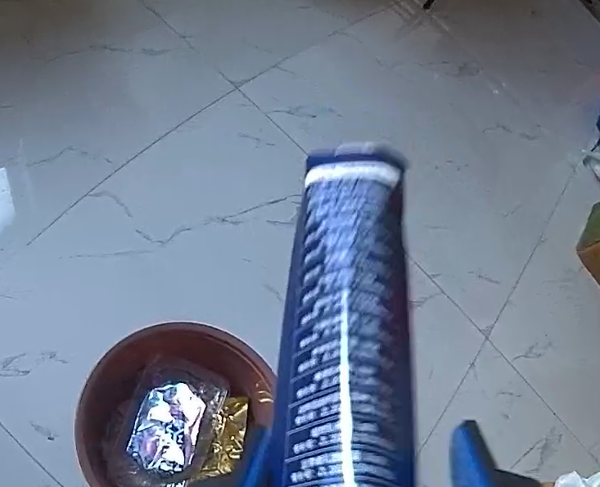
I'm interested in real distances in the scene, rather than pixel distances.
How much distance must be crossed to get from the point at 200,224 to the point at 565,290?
975 millimetres

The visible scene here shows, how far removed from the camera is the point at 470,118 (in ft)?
4.435

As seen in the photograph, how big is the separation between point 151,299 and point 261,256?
0.737 feet

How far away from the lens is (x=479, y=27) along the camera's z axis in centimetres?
159.0

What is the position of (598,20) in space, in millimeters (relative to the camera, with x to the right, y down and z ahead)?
(1577, -1310, 2235)

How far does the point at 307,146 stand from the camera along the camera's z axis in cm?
108.6

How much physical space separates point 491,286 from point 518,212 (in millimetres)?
278

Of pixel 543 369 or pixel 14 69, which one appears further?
pixel 543 369

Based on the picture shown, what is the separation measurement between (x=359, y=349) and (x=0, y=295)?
0.826 m

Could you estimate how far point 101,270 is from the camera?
82.1 centimetres

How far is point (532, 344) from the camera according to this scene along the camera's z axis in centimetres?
112.2

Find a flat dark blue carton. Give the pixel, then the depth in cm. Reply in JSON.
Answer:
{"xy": [351, 377], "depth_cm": 9.4}

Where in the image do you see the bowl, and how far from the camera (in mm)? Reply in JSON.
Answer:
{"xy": [101, 394], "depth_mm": 539}

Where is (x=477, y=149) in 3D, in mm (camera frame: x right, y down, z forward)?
(478, -269, 1310)

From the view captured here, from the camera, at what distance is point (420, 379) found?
966 millimetres

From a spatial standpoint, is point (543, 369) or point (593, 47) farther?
point (593, 47)

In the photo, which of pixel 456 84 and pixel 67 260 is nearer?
pixel 67 260

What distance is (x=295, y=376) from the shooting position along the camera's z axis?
9.9 cm

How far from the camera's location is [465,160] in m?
1.272
